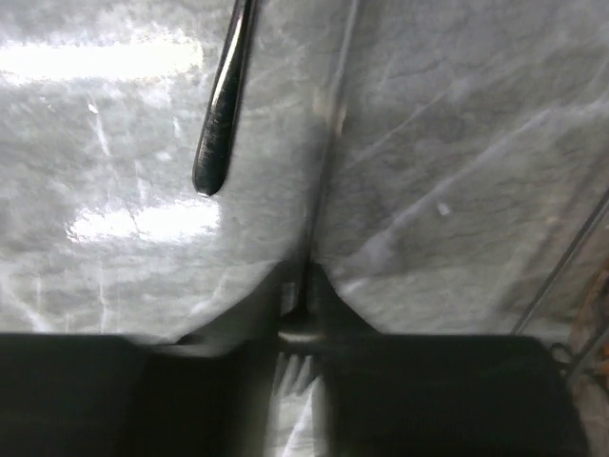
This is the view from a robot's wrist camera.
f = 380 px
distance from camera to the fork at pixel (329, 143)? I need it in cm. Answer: About 13.1 cm.
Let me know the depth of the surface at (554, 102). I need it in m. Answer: About 0.131 m.
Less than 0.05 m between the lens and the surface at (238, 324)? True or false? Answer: False.
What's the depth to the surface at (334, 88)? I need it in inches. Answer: About 4.8 in.
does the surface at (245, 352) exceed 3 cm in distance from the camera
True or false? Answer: True.
